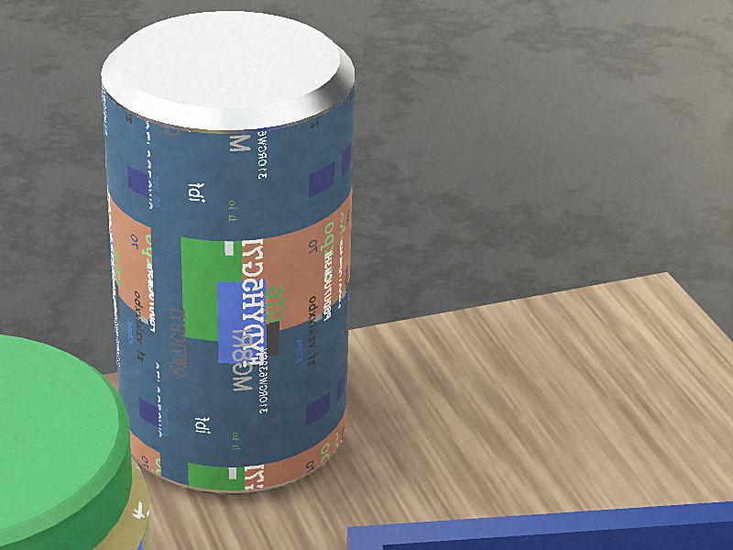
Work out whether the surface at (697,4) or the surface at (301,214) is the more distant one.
The surface at (697,4) is the farther one.
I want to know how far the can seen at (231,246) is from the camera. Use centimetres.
It's roughly 46.9 centimeters from the lens.
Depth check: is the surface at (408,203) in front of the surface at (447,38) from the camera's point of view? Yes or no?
Yes
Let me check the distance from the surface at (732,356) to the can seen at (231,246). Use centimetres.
19.2 centimeters
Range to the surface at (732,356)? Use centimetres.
The surface at (732,356) sits about 58.3 centimeters away.
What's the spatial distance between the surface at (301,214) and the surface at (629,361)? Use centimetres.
15.2 centimeters
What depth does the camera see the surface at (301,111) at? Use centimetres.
45.8 centimeters, roughly.
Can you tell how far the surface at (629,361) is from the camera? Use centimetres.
Maybe 57.9 centimeters.
